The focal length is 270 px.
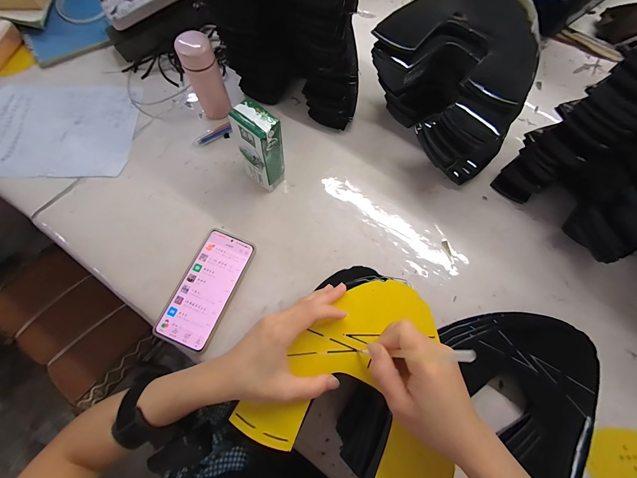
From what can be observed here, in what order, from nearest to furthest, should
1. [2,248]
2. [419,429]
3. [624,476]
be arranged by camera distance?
[419,429], [624,476], [2,248]

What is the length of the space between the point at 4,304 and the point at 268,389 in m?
0.696

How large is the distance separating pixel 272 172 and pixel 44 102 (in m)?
0.444

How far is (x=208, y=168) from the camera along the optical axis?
451mm

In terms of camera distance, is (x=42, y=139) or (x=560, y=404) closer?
(x=560, y=404)

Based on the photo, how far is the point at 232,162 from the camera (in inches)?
17.94

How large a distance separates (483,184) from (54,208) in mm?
694

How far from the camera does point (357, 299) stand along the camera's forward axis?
11.05 inches

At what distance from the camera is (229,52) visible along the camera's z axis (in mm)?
452

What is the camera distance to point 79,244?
0.414m

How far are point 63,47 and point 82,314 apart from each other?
52.4 cm

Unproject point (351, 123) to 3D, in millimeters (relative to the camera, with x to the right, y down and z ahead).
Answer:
(61, -210, 489)

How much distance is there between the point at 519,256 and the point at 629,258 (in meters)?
0.179

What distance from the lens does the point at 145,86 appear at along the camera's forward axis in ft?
1.649

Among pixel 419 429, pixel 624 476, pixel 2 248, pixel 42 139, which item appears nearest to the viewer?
pixel 419 429

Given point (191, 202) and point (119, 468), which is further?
point (119, 468)

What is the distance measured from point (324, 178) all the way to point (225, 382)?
323 millimetres

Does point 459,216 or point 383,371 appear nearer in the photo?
point 383,371

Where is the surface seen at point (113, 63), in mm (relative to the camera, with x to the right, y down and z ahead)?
(-385, -331, 509)

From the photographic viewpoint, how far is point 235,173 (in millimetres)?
448

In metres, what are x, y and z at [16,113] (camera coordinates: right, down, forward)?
(-0.513, -0.213, 0.461)

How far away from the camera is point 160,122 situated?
47.8 cm

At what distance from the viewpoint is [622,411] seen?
0.355 meters
